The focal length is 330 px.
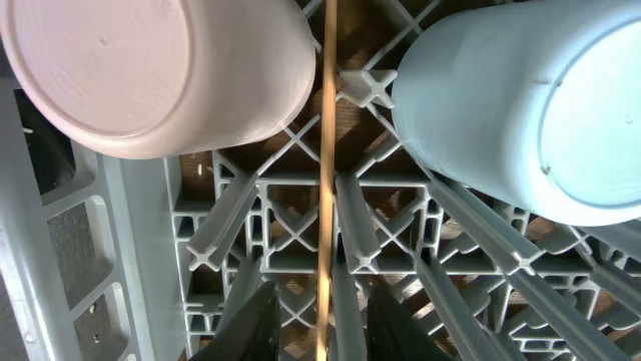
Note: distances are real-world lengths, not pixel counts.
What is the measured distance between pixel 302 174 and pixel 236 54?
103mm

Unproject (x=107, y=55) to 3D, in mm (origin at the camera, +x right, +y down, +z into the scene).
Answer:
(-49, -29, 75)

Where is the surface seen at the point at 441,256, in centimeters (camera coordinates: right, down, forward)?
(7.3, 4.6, 19.2)

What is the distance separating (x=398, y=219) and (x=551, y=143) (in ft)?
0.364

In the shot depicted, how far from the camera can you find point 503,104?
0.081 metres

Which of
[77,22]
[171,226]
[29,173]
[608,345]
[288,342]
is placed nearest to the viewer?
[77,22]

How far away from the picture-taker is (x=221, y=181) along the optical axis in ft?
0.581

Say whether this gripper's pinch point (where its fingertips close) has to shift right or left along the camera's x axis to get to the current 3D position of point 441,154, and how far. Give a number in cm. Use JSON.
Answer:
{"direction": "right", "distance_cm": 4.5}

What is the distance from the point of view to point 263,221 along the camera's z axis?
184 millimetres

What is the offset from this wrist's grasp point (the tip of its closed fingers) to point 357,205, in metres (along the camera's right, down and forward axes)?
(0.017, -0.024, 0.043)

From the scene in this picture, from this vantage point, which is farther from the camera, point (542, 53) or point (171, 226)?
point (171, 226)

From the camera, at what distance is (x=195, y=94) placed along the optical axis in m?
0.078

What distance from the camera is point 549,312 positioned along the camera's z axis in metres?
0.160

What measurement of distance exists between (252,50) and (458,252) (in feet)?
0.562

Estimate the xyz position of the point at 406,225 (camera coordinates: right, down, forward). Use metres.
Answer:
(0.049, 0.025, 0.179)

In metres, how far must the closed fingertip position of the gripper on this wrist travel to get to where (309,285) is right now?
0.113

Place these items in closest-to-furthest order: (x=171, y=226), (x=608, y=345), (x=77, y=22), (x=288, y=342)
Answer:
(x=77, y=22)
(x=608, y=345)
(x=171, y=226)
(x=288, y=342)

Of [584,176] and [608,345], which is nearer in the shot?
[584,176]

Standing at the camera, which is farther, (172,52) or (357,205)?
(357,205)

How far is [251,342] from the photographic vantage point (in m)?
0.068

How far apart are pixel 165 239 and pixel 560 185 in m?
0.175

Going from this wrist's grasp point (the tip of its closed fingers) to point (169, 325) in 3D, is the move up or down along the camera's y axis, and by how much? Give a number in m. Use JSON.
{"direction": "down", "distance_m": 0.048}

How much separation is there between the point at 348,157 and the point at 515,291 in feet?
0.465

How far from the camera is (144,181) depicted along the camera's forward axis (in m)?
0.155

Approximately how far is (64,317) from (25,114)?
0.421 feet

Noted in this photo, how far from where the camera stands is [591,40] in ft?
0.229

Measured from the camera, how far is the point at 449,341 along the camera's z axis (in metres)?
0.215
